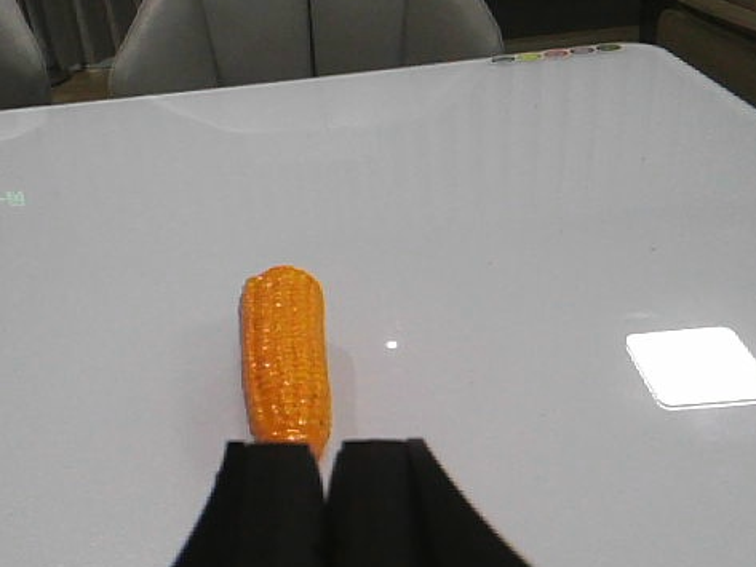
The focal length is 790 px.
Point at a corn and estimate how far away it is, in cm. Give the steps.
Pixel: (285, 382)
Opposite edges: (244, 364), (325, 360)
Apparent span = sqrt((325 - 244)^2 + (364 - 360)^2) = 81 px
Real span: about 3.8 cm
Depth = focal length * real span / apparent span = 790 * 3.8 / 81 = 37.1 cm
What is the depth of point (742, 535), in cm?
30.1
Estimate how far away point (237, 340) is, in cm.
44.4
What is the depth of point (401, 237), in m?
0.532
